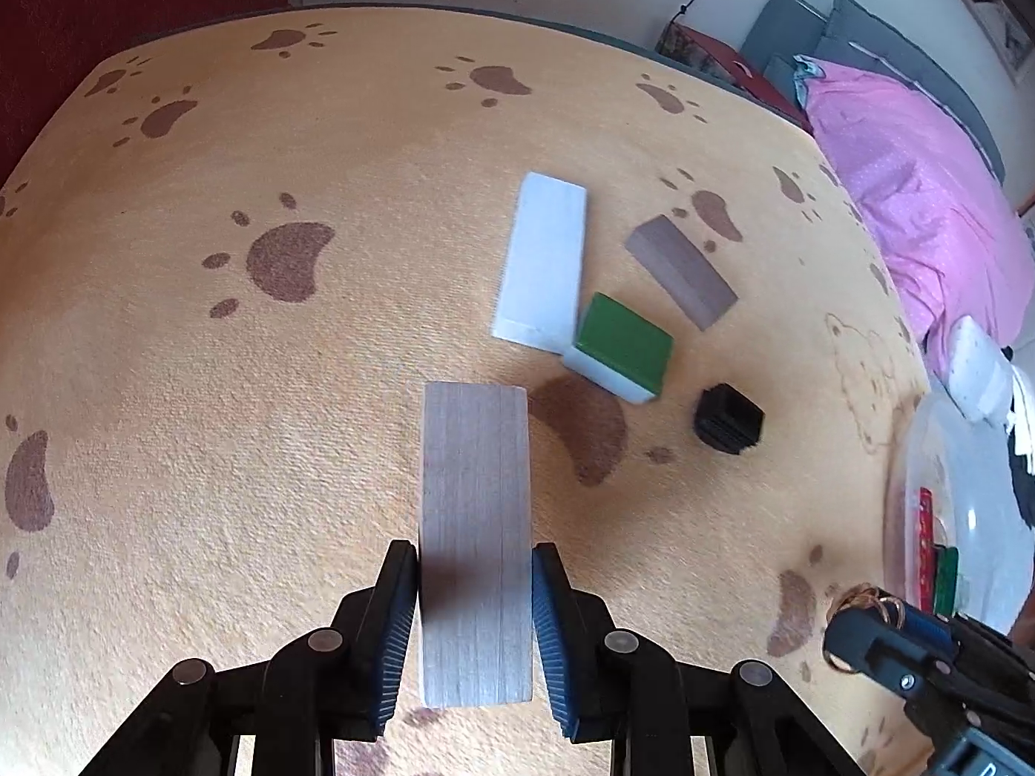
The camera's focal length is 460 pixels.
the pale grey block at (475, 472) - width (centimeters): 3.0
